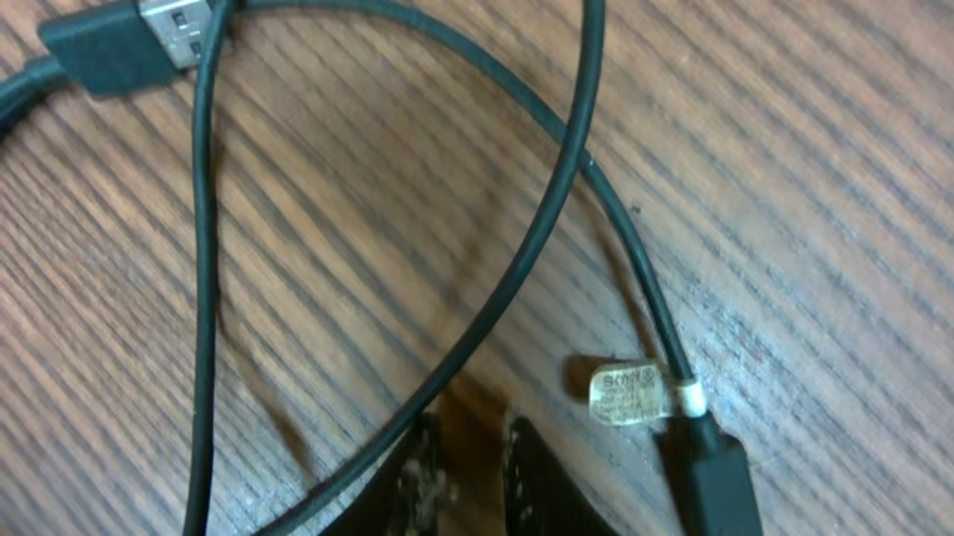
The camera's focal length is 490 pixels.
Work out how much the end effector should move sideways and vertically to point at the black plug at (704,454). In centimeters, please. Digits only. Positive means right and up.
+4.4, -0.1
how much do we translate the arm in the plane normal to the approach direction to target the white label tag at (631,396)
In centimeters, please. Digits only. Positive means right and up.
+3.1, +0.7
The white label tag at (631,396) — depth (centimeters)? Digits only.
9.6
How far is the black plug at (704,454) from me, looking through this camera (centimeters)? Digits only.
9.3
